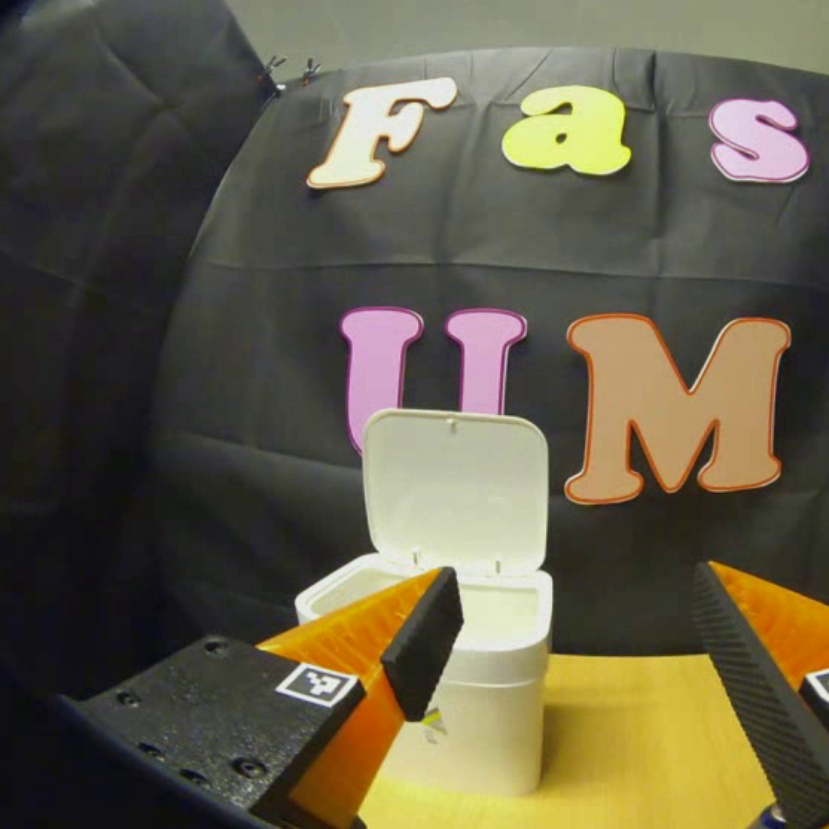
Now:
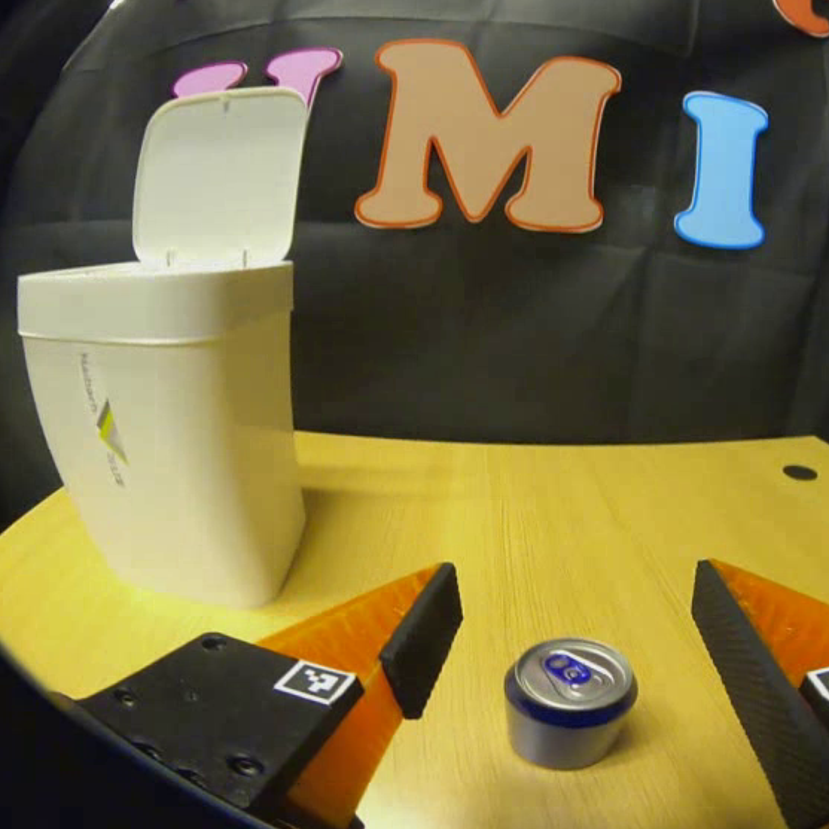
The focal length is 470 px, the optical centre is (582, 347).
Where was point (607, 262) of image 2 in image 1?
[786, 507]
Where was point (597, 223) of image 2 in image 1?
[776, 477]
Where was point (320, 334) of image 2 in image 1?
hidden
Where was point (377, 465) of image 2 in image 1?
[593, 682]
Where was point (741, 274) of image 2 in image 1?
out of view
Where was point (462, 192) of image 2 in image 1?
[659, 467]
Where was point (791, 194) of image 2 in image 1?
out of view
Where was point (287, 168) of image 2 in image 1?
[530, 493]
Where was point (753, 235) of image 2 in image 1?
out of view
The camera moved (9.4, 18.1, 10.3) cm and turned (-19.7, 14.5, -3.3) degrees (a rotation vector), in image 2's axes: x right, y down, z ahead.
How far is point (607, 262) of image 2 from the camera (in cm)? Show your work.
In image 1: (786, 507)
Lens distortion: too large to triangulate
Depth ≈ 63.9 cm
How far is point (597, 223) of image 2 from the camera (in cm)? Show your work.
In image 1: (776, 477)
Lens distortion: too large to triangulate
Depth ≈ 62.5 cm
